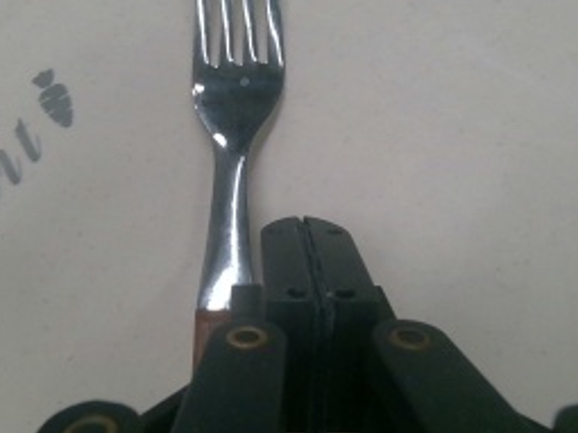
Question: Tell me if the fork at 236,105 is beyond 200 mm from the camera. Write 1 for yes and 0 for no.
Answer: 0

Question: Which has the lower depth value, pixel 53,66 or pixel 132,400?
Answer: pixel 132,400

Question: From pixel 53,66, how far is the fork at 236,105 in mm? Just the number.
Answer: 55

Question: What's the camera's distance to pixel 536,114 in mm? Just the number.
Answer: 124

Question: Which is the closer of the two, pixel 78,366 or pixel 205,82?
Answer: pixel 78,366

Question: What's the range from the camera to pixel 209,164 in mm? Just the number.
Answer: 123

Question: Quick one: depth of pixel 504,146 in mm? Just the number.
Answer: 122

